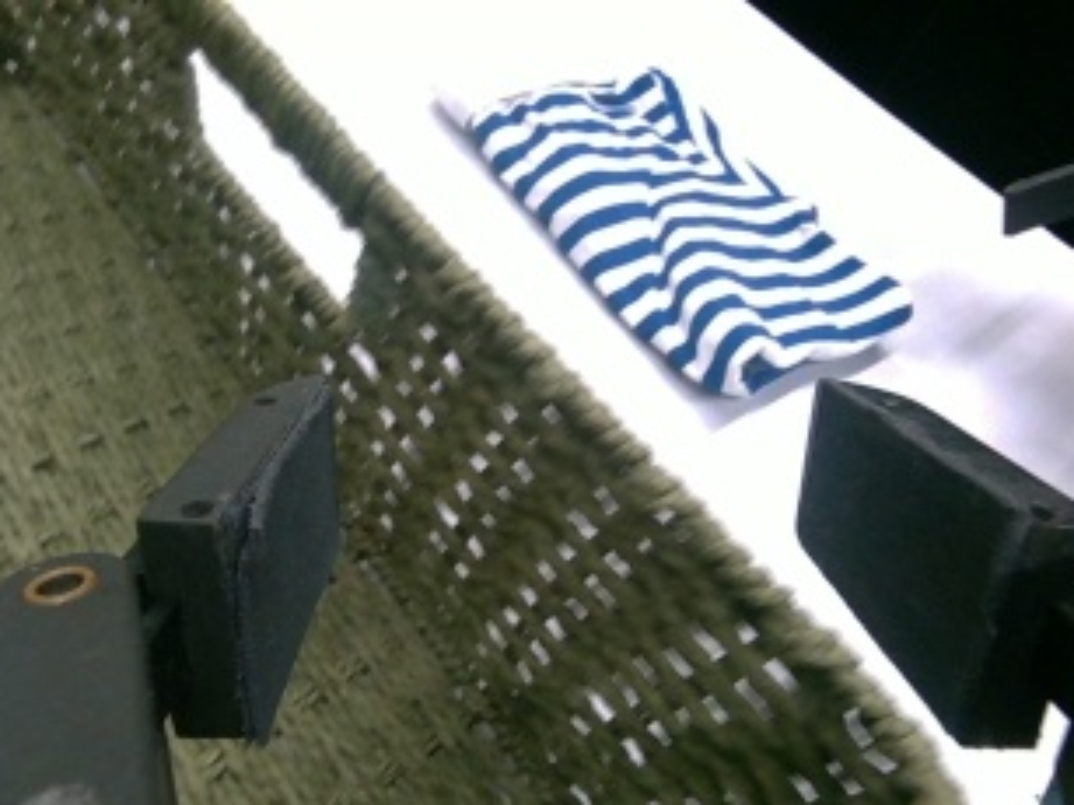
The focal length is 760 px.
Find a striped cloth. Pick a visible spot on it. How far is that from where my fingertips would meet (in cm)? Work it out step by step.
Where the fingertips would meet: at (562, 463), depth ≈ 11.2 cm
Striped cloth: at (701, 253), depth ≈ 33.5 cm
Ahead = object depth - fingertip depth = 33.5 - 11.2 = 22.3 cm
Right of the fingertips ≈ 8.3 cm
Down from the fingertips ≈ -8.0 cm
Distance = sqrt(ahead^2 + right^2 + down^2) = sqrt(22.3^2 + 8.3^2 + (-8.0)^2) = 25.1 cm
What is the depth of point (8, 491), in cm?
20.9
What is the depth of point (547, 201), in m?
0.35
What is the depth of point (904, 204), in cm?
48.4
